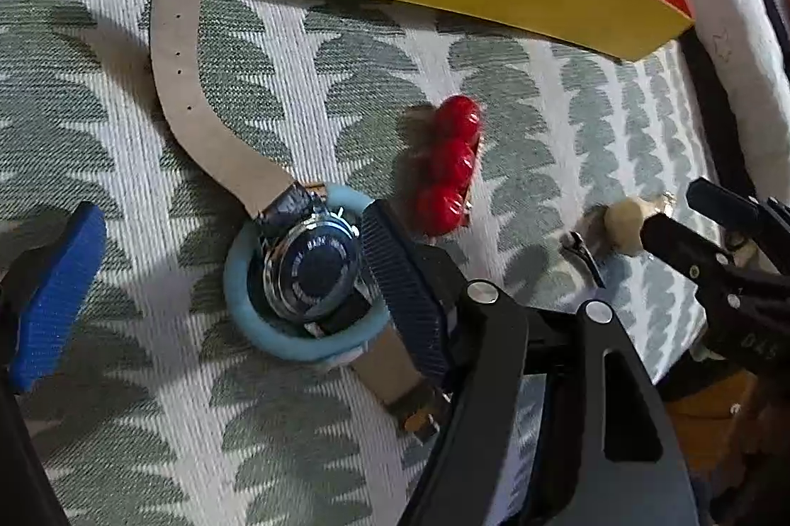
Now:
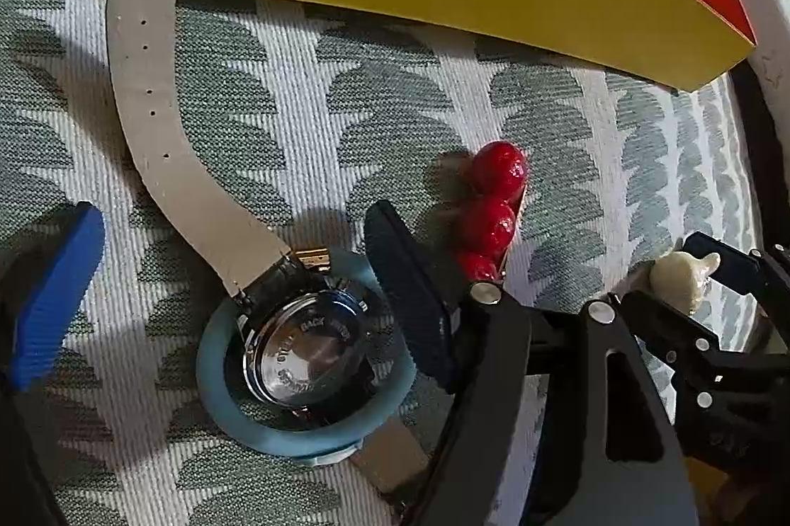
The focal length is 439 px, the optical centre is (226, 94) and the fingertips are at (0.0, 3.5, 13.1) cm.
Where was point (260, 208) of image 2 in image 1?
[266, 151]
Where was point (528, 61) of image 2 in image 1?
[481, 33]
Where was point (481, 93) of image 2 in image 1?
[441, 59]
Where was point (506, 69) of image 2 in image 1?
[462, 38]
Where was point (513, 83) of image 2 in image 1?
[468, 51]
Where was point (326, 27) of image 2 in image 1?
[311, 4]
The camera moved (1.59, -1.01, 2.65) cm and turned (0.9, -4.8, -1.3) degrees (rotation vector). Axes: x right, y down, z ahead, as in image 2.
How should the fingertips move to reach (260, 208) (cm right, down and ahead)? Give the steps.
In image 1: (266, 151)
Lens distortion: small
Corrected for the turn = (266, 151) rotated by (-0.9, 4.8, 1.3) degrees = (302, 160)
Disparity in y = 160 - 208 = -48 px
Pixels from centre = 160 - 94 = 66 px
Depth = (focal length · move down - pixels from centre · move ahead) / disparity = (439 · (-1.01) - 66 · 2.65) / (-48) = (-443.39 - 174.9) / (-48) = -618.29 / (-48) = 12.9 cm
Right of the camera ≈ 1.0 cm
Down from the camera ≈ 3.5 cm
From the fingertips = (right, down, depth) - fingertips = (1.0, 3.5, 12.9) - (0.0, 3.5, 13.1) = (1.0, 0.0, -0.2) cm
Between the fingers? yes
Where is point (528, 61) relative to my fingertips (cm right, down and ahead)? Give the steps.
In image 1: (481, 33)
Lens distortion: too large to triangulate
Depth by eye ≈ 13.9 cm
Right of the camera ≈ 11.6 cm
Down from the camera ≈ -1.2 cm
From the fingertips = (right, down, depth) - fingertips = (11.6, -1.2, 13.9) - (0.0, 3.5, 13.1) = (11.6, -4.7, 0.8) cm
Between the fingers? no
